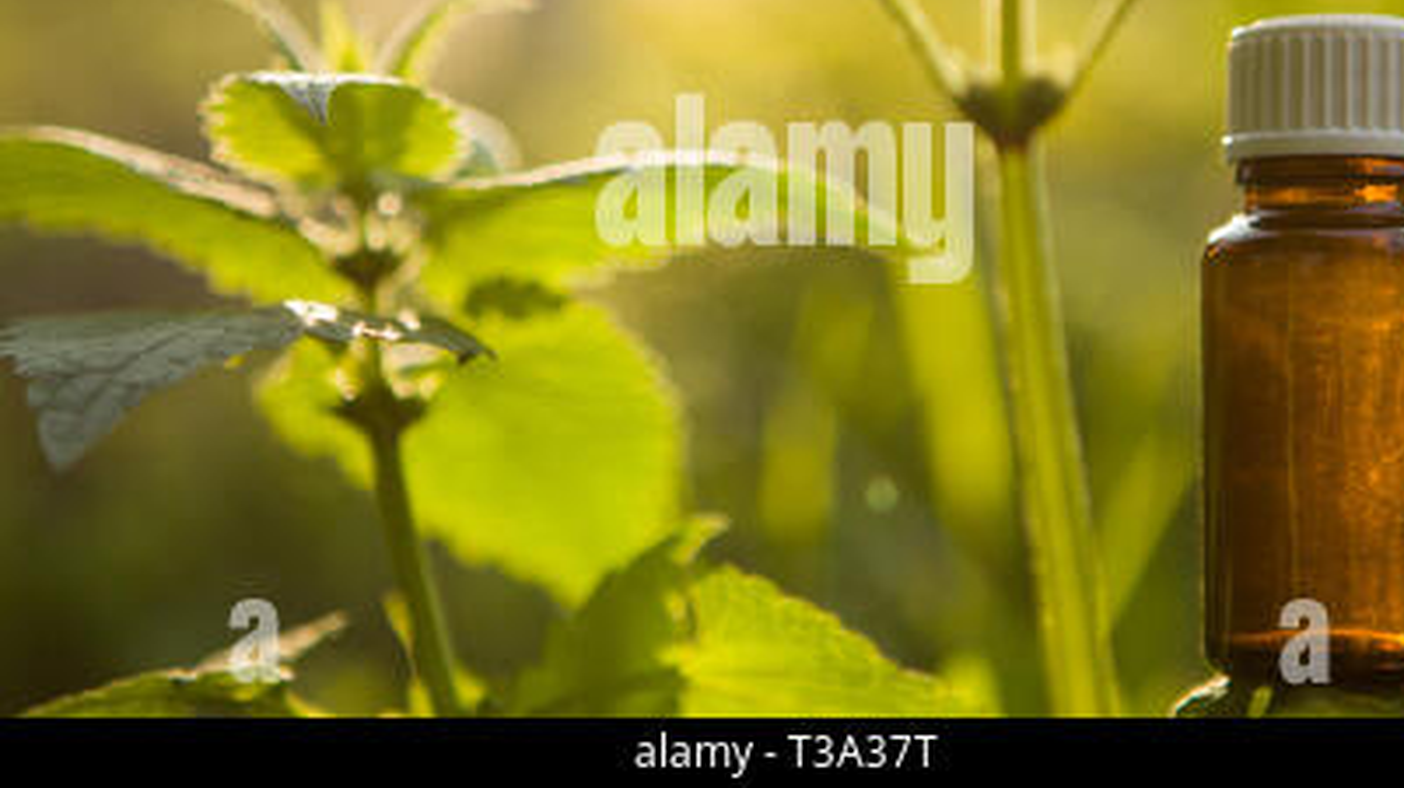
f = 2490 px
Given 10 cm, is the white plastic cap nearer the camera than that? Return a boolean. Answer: False
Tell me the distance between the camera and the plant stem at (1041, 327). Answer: 26.2 cm
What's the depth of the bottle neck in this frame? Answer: 25.6 cm
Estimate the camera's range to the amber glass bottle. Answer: 25.2 cm
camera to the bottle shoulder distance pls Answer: 25.3 cm
